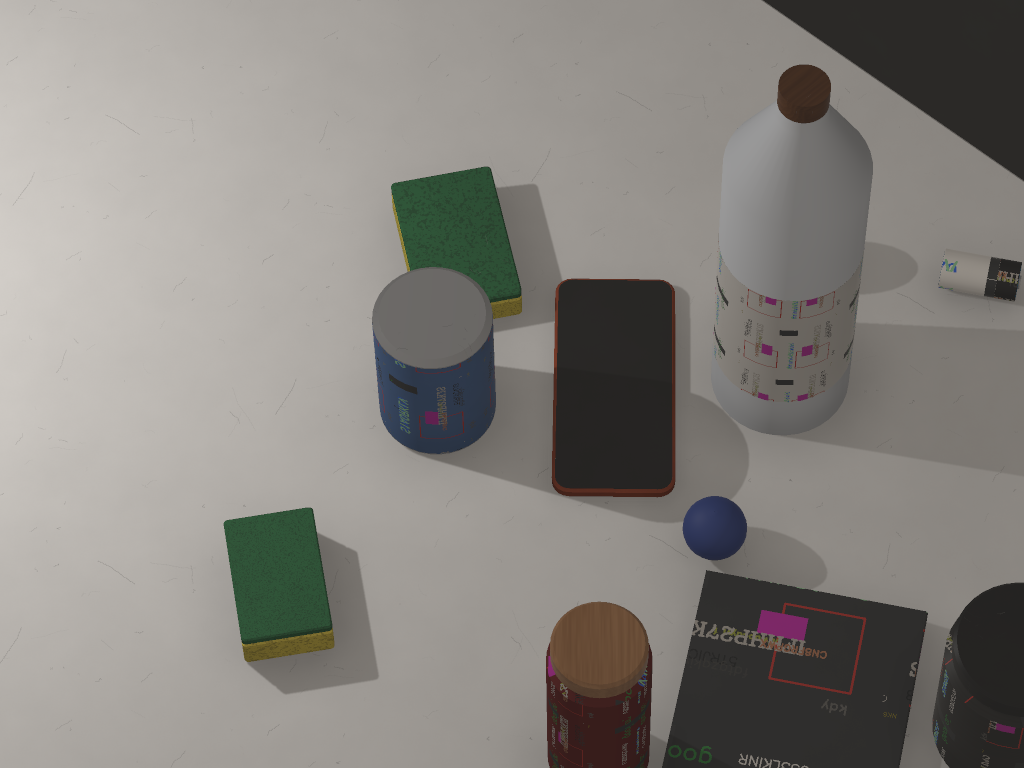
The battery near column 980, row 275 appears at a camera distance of 2.4 m.
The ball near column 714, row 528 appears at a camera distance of 2.3 m.
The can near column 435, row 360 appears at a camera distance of 2.2 m.
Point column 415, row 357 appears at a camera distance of 2.2 m.
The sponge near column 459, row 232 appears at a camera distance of 2.4 m.
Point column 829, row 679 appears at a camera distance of 2.2 m.
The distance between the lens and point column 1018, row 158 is 2.9 m.
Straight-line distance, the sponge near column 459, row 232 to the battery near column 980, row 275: 0.3 m.
